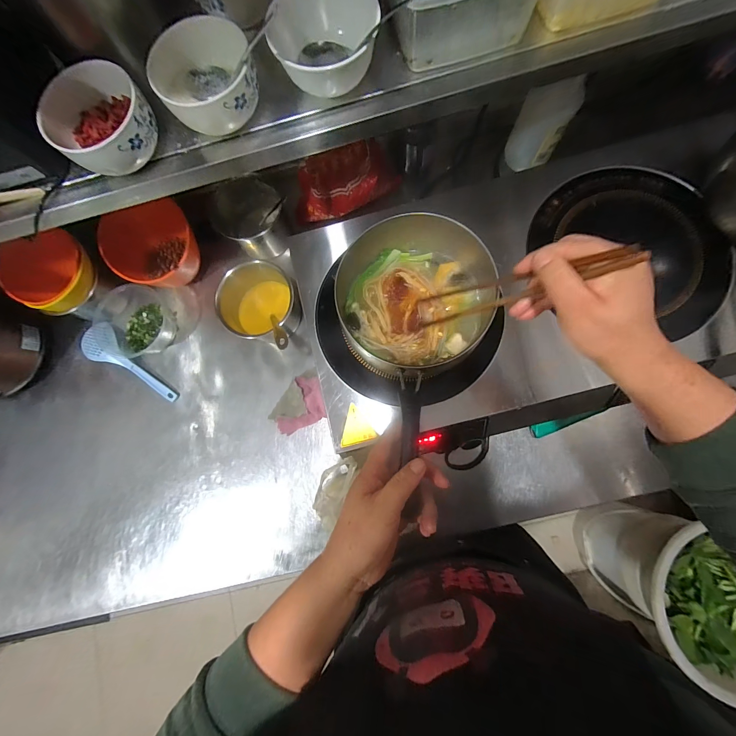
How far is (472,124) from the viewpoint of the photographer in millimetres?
598

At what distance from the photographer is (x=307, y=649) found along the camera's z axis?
0.893 ft

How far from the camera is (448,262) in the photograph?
0.471 meters

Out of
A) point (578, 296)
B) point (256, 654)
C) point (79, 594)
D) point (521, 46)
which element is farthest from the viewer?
point (79, 594)

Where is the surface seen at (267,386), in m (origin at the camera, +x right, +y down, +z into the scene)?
(-0.195, 0.036, 0.618)

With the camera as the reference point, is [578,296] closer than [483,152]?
Yes

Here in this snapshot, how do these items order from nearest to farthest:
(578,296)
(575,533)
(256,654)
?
(578,296), (256,654), (575,533)

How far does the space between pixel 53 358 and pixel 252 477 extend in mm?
501

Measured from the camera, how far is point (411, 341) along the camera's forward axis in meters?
0.458

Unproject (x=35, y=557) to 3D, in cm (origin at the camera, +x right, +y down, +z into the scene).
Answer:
(-62.8, 35.7, 60.0)

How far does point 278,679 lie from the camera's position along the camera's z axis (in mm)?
267

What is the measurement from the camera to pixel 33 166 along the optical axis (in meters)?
0.365

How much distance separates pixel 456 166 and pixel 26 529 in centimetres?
111.4

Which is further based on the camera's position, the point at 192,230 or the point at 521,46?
the point at 192,230

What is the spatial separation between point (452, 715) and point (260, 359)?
55.5cm

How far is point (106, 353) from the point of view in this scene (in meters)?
0.621

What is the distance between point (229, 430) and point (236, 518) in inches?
6.52

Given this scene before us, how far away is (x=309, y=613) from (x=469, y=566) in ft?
0.570

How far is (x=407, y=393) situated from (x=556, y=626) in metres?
0.226

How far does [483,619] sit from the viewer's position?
247 millimetres

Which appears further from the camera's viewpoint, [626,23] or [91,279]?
[91,279]

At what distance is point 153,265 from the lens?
2.109 ft

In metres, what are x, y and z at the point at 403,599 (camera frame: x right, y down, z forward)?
(0.034, 0.224, 0.309)
